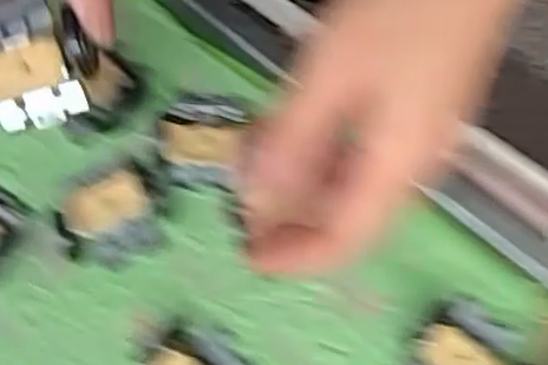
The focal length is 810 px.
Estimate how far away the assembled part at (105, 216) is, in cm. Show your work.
Edge pixels: (60, 240), (168, 189)
Real span: about 5.2 cm
Span in the image = sqrt((168 - 60)^2 + (240 - 189)^2) = 119 px
Depth = focal length * real span / span in the image = 810 * 5.2 / 119 = 35.4 cm
